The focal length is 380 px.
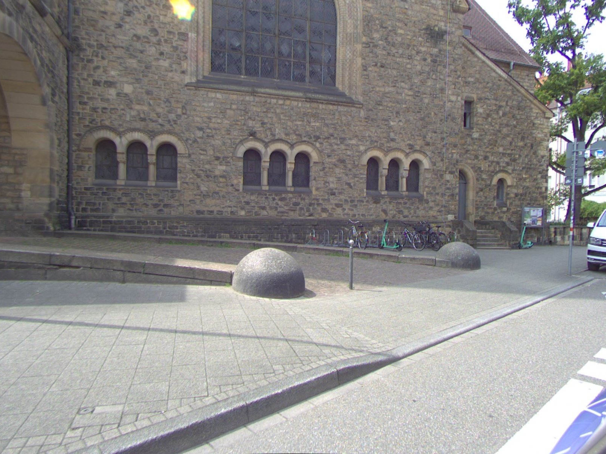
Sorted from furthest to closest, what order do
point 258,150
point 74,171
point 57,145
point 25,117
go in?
1. point 258,150
2. point 74,171
3. point 57,145
4. point 25,117

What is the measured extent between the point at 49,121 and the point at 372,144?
462 inches

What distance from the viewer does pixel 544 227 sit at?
20.2m

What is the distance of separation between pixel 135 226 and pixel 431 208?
1233 centimetres

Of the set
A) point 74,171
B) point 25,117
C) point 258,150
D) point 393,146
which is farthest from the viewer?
point 393,146

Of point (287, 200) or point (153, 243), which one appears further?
point (287, 200)

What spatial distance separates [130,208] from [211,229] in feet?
9.70

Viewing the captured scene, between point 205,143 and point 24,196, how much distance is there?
234 inches

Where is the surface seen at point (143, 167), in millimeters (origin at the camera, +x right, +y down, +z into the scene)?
(-5915, -2146, 13822)

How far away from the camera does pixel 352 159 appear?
52.0 feet

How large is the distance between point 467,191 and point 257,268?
629 inches

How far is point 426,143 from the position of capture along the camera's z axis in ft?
55.5

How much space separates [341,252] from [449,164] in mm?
8482

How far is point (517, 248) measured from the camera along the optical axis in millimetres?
16663

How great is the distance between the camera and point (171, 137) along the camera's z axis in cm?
1372

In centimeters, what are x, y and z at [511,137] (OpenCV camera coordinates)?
(1068, -442, 1949)

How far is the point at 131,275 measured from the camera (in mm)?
6670

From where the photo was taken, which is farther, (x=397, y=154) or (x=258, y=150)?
(x=397, y=154)

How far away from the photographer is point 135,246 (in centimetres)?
1036

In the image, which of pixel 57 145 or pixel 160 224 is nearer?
pixel 57 145

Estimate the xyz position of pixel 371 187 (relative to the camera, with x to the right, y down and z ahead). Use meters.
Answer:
(3.03, -1.67, 16.61)

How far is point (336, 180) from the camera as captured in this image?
51.5 ft

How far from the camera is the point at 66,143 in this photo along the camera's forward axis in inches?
493
